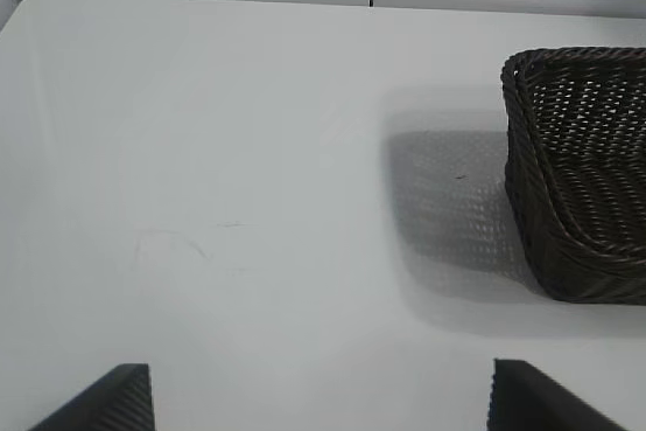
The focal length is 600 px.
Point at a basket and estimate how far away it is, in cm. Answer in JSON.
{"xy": [601, 162], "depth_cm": 50.3}
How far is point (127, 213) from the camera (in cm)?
45.8
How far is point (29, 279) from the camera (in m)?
0.413
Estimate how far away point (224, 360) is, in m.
0.385
